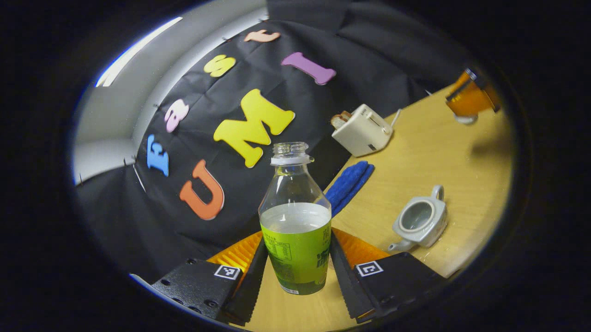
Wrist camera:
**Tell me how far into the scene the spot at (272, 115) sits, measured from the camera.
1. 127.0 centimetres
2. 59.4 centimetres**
2.

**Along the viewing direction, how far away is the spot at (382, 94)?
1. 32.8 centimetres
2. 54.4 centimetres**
2.

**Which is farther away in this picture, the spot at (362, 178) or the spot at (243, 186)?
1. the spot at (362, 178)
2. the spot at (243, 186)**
2.

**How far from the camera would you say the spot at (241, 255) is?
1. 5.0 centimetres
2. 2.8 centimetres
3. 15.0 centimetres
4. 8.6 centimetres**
4.

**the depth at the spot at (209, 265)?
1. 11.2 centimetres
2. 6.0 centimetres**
2.

